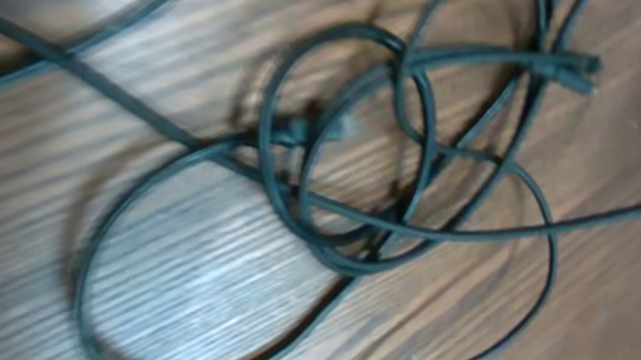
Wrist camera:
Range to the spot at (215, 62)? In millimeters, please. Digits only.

172

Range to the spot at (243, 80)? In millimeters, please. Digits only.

178

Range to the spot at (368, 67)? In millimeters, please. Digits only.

198

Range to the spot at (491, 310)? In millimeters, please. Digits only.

273

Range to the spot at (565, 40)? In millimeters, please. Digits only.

237

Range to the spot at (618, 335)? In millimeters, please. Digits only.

338

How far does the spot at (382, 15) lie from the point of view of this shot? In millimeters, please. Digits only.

195

